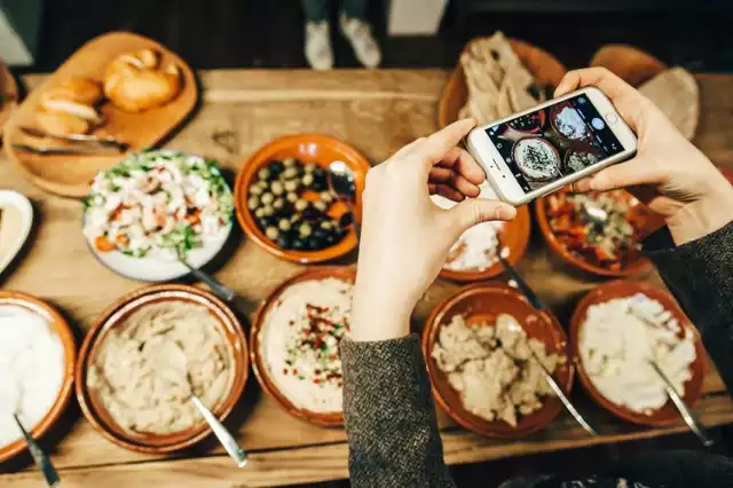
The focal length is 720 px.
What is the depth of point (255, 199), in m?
0.83
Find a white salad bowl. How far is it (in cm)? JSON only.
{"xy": [159, 262], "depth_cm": 79.5}
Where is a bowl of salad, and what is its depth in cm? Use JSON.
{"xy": [158, 214], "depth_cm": 81.7}
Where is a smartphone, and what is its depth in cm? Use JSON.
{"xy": [551, 144], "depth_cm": 69.4}
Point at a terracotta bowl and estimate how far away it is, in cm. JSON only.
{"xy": [115, 321], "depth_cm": 75.5}
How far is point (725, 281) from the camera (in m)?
0.66
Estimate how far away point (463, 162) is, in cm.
68.5
